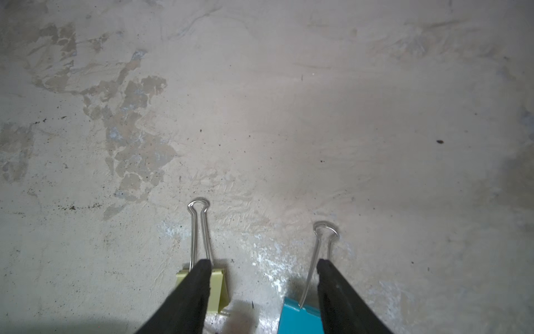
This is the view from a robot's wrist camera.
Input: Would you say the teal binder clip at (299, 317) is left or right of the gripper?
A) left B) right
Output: B)
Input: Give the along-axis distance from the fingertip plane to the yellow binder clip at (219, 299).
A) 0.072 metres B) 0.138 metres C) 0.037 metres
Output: C)
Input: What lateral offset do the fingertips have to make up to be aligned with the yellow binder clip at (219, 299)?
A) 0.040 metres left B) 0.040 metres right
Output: A)
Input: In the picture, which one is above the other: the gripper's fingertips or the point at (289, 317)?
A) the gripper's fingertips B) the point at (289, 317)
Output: A)
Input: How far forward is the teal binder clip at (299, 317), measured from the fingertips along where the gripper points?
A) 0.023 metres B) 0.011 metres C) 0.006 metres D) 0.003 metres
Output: A)
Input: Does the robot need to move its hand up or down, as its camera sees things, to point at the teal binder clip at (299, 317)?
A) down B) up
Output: A)
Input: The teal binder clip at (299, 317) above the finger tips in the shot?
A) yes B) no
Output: B)
